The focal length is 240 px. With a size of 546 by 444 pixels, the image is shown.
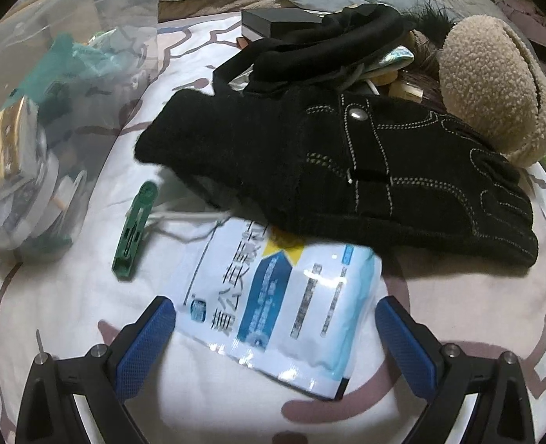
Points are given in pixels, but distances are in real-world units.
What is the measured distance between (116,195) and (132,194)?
1.5 centimetres

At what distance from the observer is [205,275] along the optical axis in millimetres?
106

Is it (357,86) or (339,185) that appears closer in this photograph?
(339,185)

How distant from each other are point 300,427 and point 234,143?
0.126 meters

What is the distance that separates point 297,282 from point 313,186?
0.041 m

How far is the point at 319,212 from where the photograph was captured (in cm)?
9.5

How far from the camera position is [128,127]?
7.34 inches

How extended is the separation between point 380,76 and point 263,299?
201mm

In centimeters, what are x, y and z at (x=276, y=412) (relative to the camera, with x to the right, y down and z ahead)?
(0.1, 7.5, 7.3)

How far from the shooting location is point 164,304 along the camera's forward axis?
0.090 meters

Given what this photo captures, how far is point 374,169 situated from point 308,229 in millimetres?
43

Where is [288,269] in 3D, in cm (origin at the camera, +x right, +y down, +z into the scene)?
(0.7, 2.0, 10.3)

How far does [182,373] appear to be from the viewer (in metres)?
0.079

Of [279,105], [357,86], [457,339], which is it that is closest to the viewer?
[457,339]

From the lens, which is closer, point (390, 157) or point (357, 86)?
point (390, 157)

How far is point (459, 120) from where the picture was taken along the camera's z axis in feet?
0.418

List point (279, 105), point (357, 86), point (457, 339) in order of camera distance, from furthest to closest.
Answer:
point (357, 86) → point (279, 105) → point (457, 339)

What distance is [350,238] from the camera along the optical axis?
0.100 meters

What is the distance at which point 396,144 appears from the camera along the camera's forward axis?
11.3cm

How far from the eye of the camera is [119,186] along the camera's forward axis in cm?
14.4

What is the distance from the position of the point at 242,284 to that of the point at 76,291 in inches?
3.87

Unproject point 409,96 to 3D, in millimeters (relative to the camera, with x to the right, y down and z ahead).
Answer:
(128, -119, 177)

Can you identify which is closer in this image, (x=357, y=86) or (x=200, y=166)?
(x=200, y=166)
